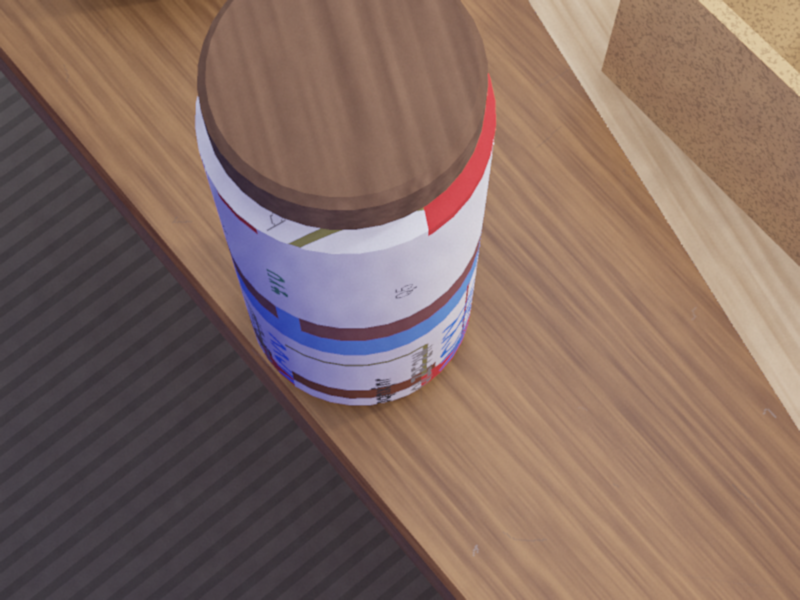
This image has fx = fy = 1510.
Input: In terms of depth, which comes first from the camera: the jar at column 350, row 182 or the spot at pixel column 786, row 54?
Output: The jar at column 350, row 182.
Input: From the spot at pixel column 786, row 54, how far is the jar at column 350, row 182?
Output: 22.4 cm.
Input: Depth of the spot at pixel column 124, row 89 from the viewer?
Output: 47.7 cm.
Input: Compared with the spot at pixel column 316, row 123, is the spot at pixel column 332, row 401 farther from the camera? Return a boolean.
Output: True
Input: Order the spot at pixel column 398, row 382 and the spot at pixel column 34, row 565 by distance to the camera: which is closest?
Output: The spot at pixel column 398, row 382.
